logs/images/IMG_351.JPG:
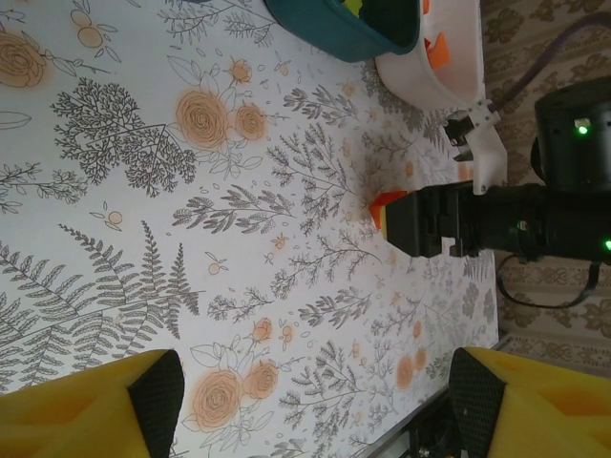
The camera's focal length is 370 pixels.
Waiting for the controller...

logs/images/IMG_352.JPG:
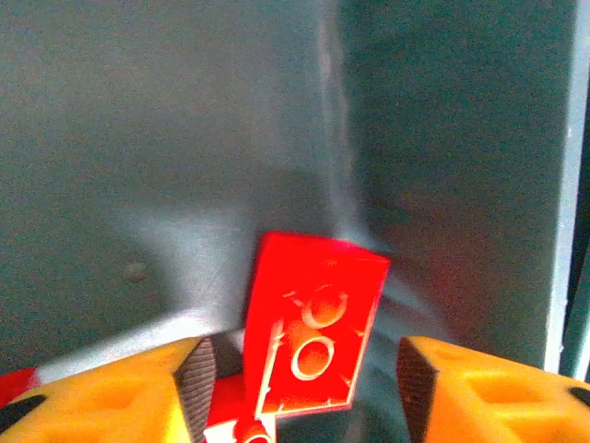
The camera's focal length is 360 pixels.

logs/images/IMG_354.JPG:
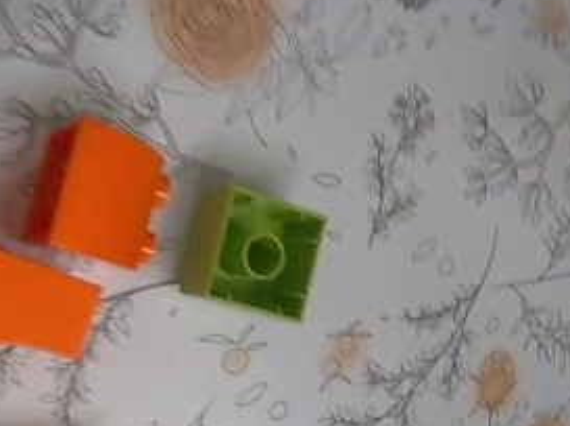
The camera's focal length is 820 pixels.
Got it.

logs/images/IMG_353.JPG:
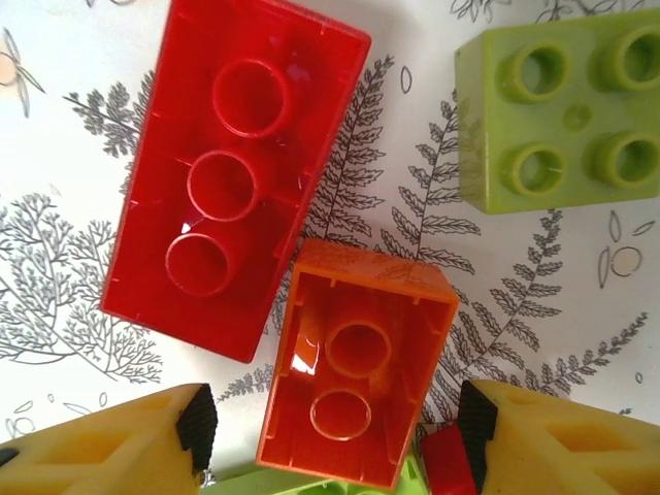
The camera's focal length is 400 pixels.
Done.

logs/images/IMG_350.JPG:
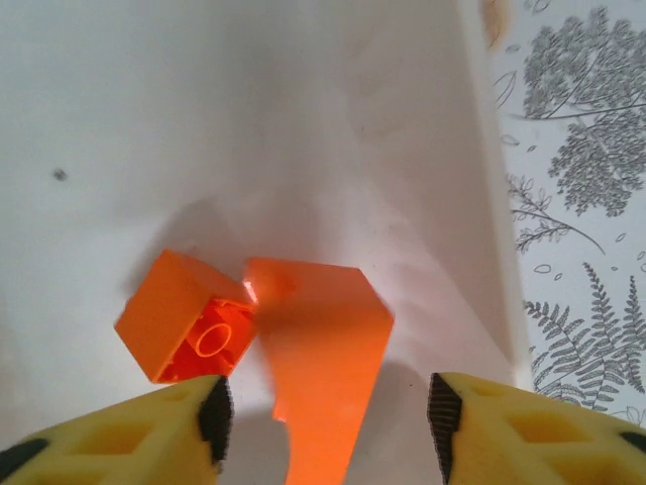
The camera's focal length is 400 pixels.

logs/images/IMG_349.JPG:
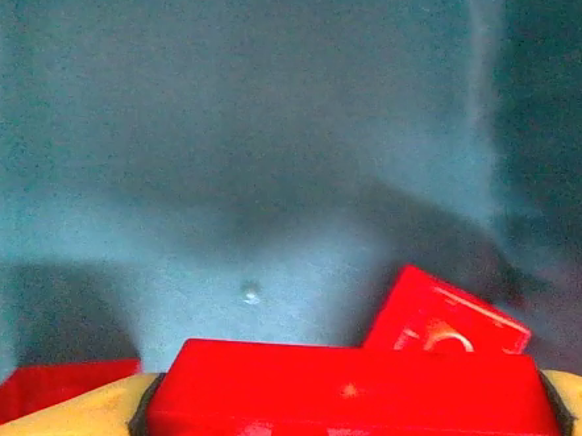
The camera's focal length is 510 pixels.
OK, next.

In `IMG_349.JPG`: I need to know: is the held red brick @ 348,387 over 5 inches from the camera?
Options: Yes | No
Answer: No
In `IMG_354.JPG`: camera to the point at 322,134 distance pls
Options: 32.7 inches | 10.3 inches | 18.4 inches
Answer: 10.3 inches
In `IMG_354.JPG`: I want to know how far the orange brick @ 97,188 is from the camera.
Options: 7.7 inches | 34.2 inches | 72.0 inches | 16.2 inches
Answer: 7.7 inches
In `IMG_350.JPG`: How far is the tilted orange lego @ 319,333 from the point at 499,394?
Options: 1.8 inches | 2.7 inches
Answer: 1.8 inches
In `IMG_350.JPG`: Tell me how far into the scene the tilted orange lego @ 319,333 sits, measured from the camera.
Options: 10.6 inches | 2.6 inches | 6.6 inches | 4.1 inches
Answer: 4.1 inches
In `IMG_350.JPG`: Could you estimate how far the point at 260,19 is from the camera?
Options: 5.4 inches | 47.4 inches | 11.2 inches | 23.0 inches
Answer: 5.4 inches
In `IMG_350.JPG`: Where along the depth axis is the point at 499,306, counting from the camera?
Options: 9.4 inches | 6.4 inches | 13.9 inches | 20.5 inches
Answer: 6.4 inches
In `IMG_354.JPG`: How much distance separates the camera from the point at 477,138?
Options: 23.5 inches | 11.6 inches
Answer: 11.6 inches
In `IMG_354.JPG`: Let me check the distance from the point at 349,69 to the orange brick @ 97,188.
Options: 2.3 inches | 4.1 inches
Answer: 4.1 inches
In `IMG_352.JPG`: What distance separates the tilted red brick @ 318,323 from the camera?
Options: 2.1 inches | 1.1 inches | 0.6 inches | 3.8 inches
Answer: 3.8 inches
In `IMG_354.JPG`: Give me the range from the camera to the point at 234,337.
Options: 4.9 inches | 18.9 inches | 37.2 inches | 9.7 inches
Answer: 9.7 inches
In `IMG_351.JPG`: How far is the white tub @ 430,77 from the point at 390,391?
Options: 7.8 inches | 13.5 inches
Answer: 13.5 inches
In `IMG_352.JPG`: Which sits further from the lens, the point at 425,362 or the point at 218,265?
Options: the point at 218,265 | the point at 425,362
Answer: the point at 218,265
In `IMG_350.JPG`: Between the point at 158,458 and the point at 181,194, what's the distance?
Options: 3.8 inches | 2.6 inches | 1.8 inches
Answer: 3.8 inches
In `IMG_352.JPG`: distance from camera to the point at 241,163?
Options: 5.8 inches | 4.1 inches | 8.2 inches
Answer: 4.1 inches
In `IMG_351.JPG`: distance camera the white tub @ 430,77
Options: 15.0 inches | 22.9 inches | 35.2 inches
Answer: 15.0 inches
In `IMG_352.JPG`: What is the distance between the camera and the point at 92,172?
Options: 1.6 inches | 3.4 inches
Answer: 3.4 inches
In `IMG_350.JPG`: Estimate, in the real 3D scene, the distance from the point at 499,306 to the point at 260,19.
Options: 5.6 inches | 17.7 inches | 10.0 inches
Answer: 5.6 inches
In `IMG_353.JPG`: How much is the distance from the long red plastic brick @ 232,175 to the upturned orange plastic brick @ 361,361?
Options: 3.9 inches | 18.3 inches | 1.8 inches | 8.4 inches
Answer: 1.8 inches
